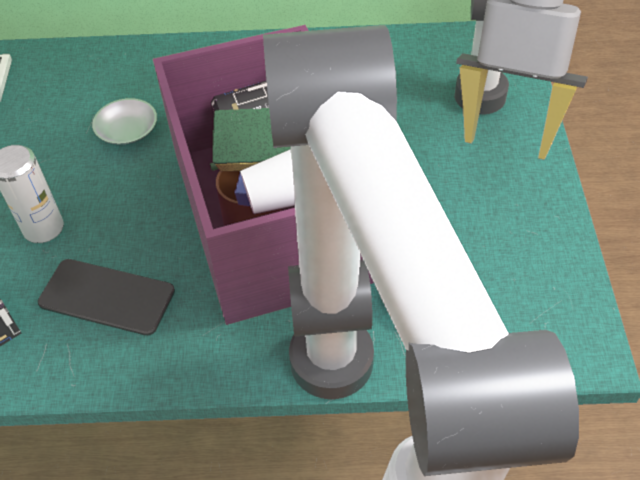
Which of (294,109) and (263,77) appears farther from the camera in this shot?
(263,77)

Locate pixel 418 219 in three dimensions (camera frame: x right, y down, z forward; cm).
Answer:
(5.6, -1.2, 46.6)

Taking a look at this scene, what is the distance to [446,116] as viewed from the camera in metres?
1.181

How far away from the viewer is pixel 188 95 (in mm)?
1067

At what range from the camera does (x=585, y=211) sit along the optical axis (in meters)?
1.066

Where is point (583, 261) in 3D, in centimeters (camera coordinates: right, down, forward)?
(32.9, 2.7, 101.7)

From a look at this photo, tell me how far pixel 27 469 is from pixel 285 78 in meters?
1.318

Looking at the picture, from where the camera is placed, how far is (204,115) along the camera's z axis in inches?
43.39

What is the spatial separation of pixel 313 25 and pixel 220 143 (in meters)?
0.487

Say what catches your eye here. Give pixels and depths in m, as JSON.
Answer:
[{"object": "can", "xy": [28, 195], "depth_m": 0.985}, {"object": "bowl", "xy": [124, 121], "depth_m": 1.188}]

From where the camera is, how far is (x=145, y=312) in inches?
38.56

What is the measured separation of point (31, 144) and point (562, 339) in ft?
2.541

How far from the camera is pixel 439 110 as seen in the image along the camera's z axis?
118.9 centimetres

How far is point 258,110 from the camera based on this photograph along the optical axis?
3.221 feet

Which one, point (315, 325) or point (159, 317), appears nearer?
point (315, 325)

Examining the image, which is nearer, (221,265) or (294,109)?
(294,109)

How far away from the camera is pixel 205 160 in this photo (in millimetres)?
1137

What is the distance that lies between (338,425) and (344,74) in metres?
1.203
